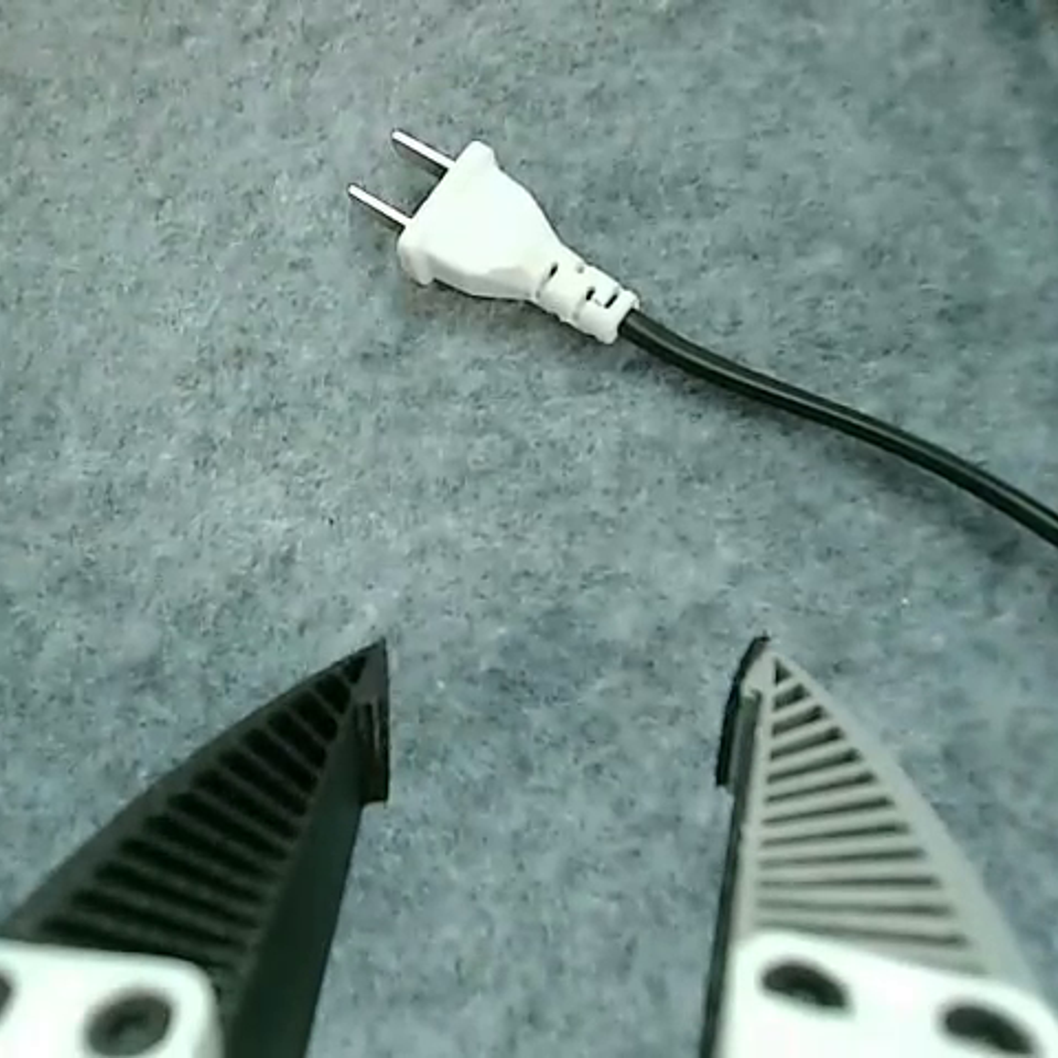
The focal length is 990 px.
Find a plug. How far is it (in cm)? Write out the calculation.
Pixel: (483, 241)
Edges: (452, 287), (537, 203)
Span in the image = sqrt((537 - 452)^2 + (287 - 203)^2) = 120 px
True span: about 1.9 cm
Depth = focal length * true span / span in the image = 990 * 1.9 / 120 = 15.7 cm
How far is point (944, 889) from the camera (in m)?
0.09
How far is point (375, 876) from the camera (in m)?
0.15
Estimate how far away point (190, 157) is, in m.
0.19
